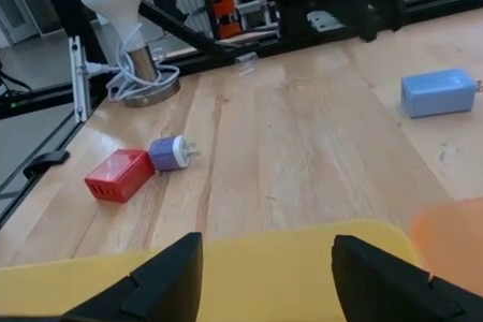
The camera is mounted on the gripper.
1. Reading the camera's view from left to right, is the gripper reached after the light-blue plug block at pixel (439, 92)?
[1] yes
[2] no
2
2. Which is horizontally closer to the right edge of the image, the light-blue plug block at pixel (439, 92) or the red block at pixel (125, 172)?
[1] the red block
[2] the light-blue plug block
2
